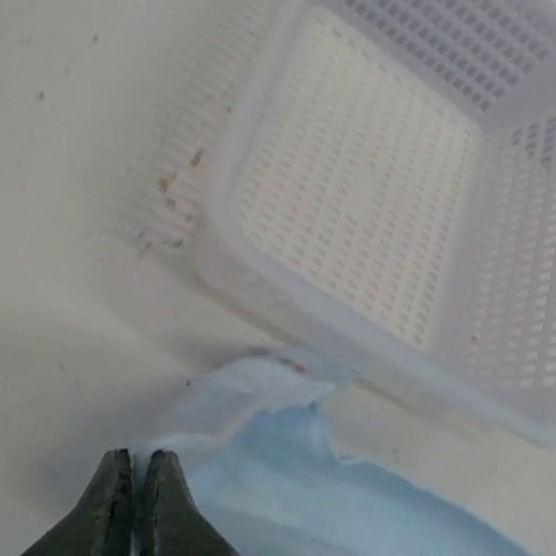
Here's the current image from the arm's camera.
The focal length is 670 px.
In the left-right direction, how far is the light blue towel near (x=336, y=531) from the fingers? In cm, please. Right by 10.3 cm.
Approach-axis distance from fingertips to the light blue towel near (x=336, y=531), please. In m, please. Approximately 0.108 m.
